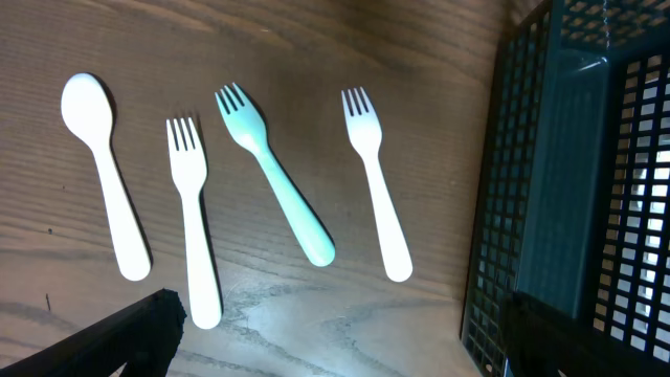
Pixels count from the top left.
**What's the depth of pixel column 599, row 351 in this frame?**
Around 2.4in.

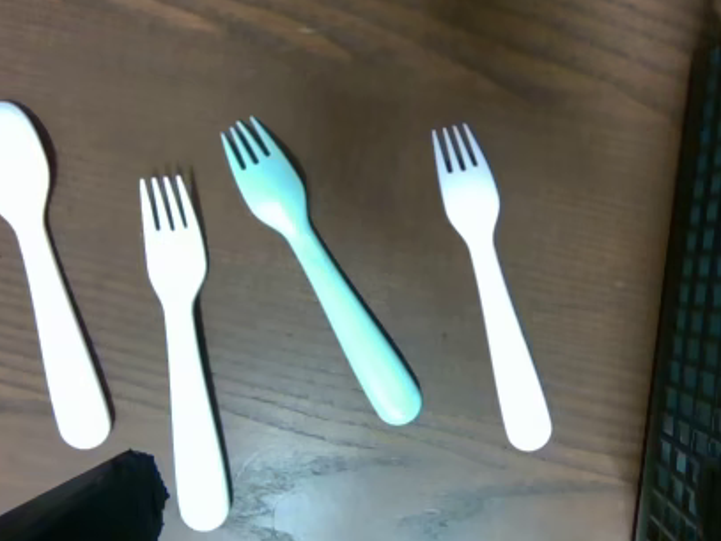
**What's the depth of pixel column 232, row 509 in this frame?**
Around 10.8in.

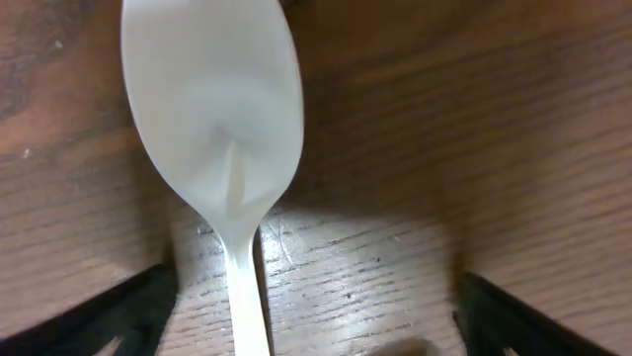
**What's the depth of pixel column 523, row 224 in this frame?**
Around 3.5in.

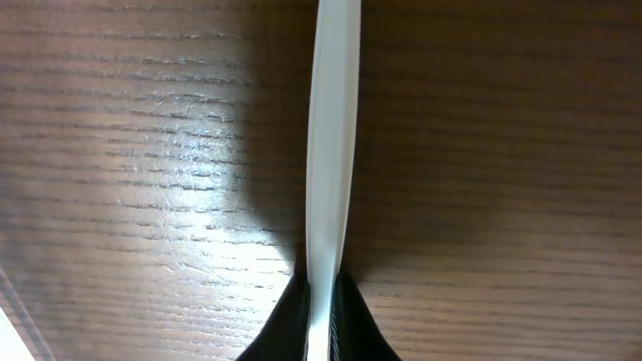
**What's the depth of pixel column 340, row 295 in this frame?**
Around 3.1in.

